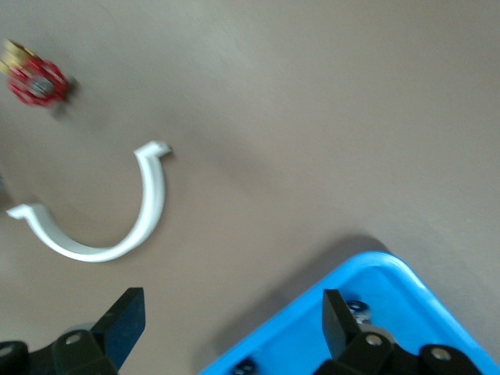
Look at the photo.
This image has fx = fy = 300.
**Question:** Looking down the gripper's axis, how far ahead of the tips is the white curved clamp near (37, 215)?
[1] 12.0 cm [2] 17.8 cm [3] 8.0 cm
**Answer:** [2] 17.8 cm

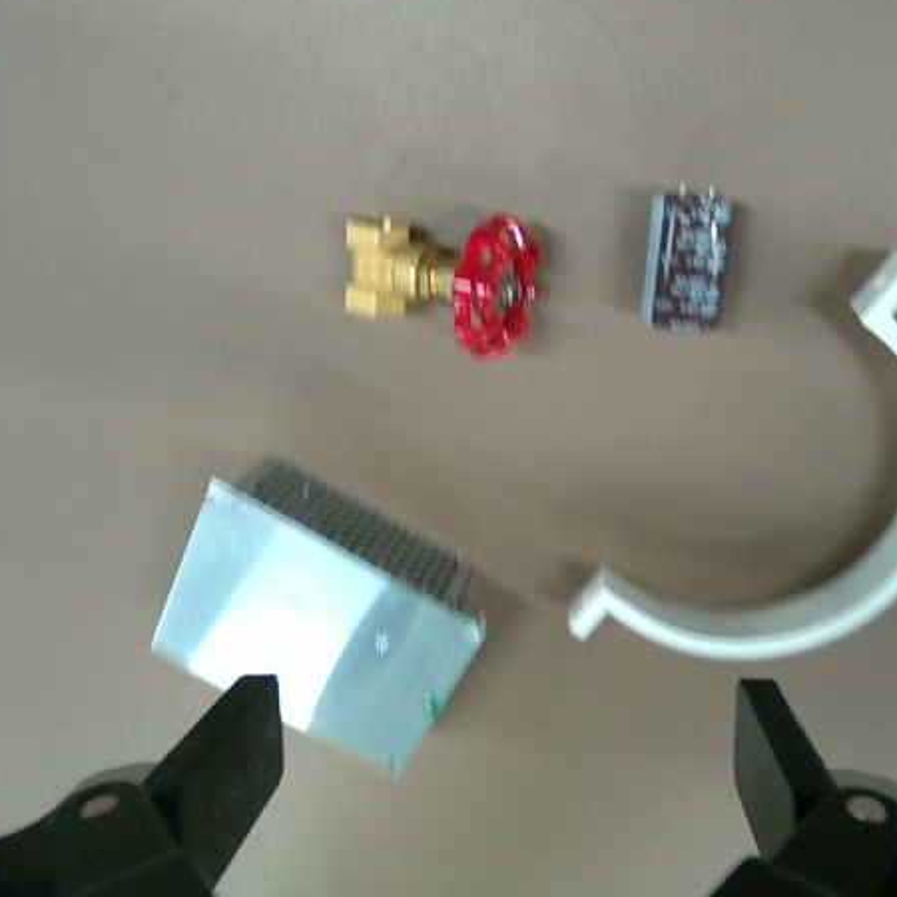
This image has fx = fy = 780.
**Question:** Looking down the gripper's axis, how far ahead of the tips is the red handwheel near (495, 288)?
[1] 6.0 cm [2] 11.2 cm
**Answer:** [2] 11.2 cm

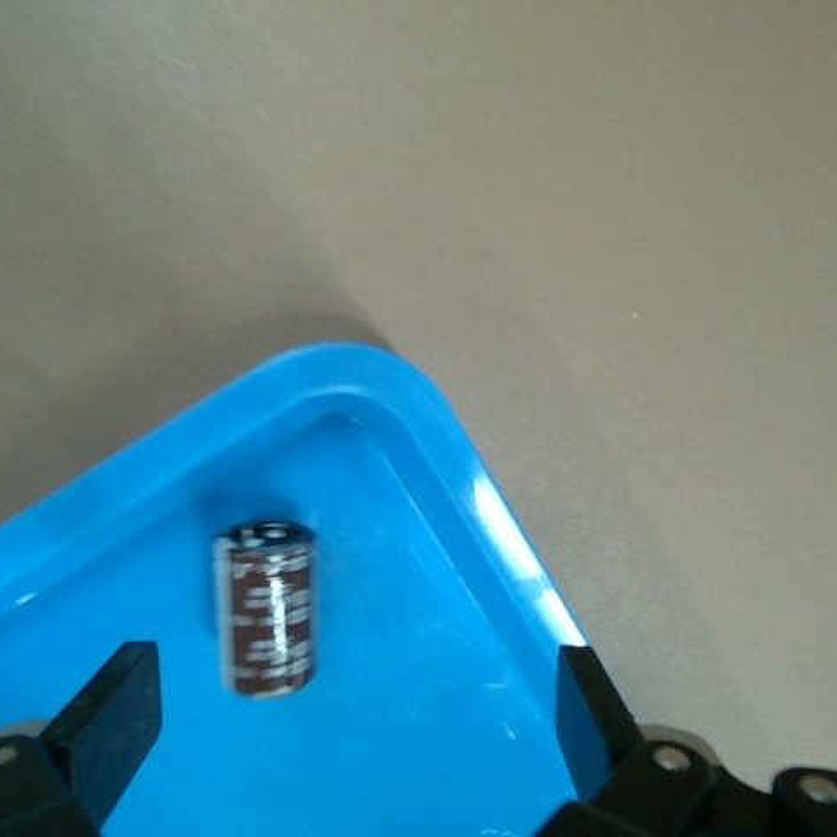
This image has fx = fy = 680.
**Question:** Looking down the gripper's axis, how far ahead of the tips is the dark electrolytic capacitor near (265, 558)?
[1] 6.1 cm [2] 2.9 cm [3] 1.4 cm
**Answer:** [2] 2.9 cm

